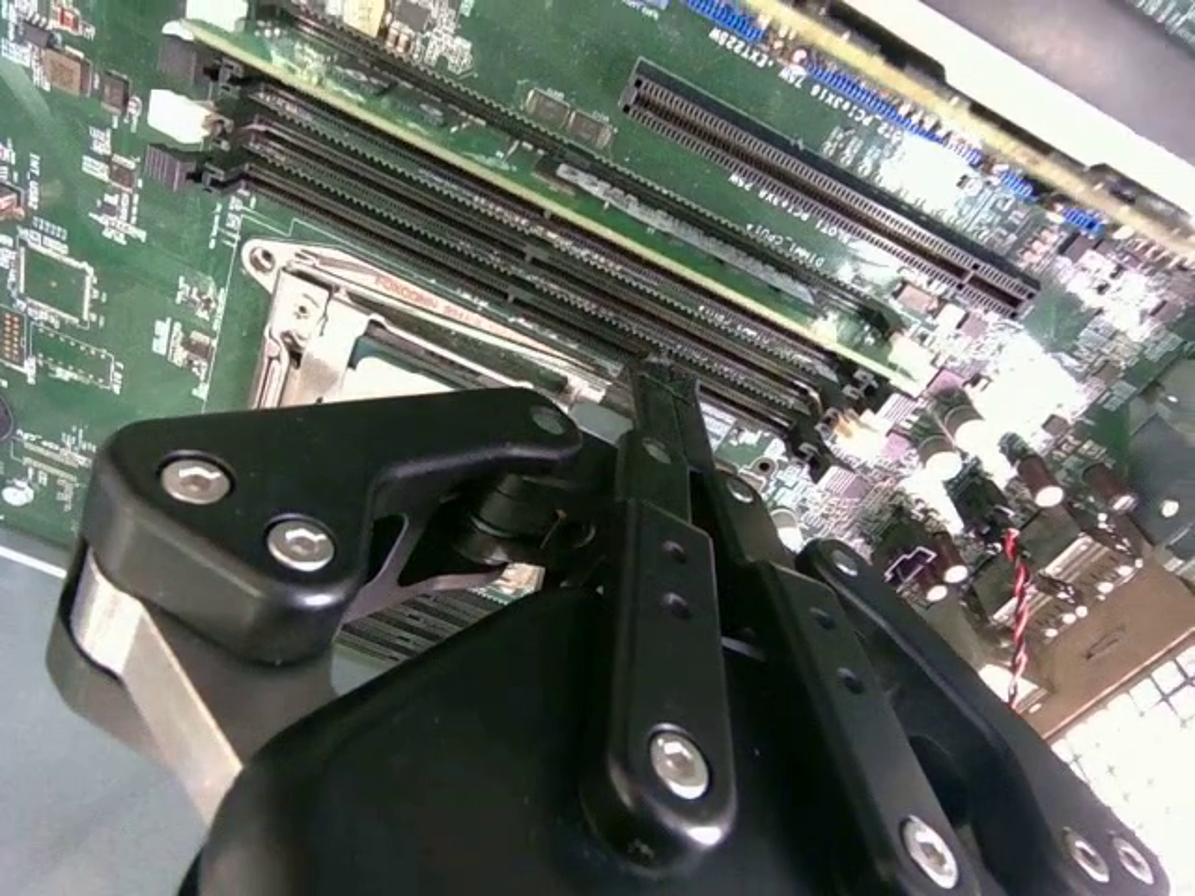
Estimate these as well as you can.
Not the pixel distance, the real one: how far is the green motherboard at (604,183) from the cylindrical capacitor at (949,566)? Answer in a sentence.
The real-world distance between the green motherboard at (604,183) and the cylindrical capacitor at (949,566) is approximately 12.3 cm.

